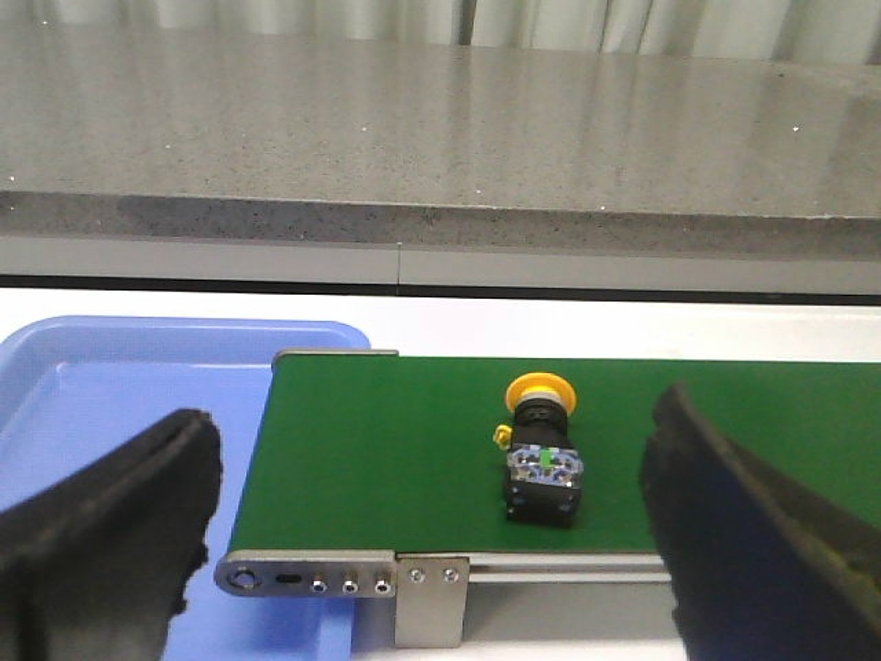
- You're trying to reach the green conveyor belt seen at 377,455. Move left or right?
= left
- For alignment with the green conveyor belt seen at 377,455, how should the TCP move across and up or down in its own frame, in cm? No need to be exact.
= left 3 and down 13
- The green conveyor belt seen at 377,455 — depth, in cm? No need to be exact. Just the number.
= 36
